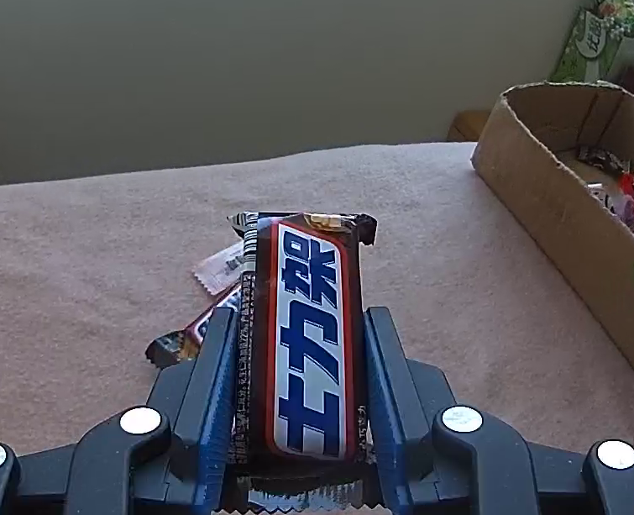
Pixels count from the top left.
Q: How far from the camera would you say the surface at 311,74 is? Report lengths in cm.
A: Looks like 73.2 centimeters.
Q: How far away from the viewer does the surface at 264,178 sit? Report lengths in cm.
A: It's about 31.6 centimeters away.
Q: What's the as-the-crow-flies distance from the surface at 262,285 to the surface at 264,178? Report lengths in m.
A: Straight line: 0.210 meters.
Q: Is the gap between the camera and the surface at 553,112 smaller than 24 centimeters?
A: no
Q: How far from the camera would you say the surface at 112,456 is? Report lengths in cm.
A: Roughly 7.2 centimeters from the viewpoint.
